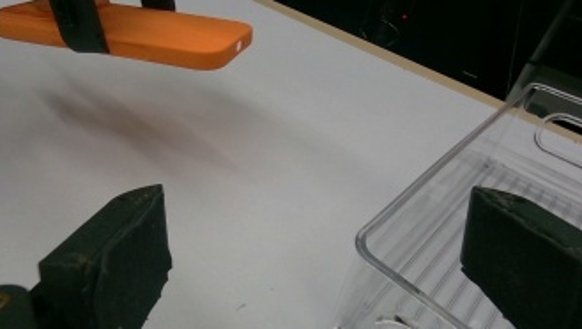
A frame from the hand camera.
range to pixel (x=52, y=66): 13.9 inches
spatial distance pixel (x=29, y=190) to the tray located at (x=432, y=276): 9.7 inches
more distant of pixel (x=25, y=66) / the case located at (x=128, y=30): pixel (x=25, y=66)
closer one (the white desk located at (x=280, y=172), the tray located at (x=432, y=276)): the tray
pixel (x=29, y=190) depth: 8.9 inches
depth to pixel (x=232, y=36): 9.4 inches
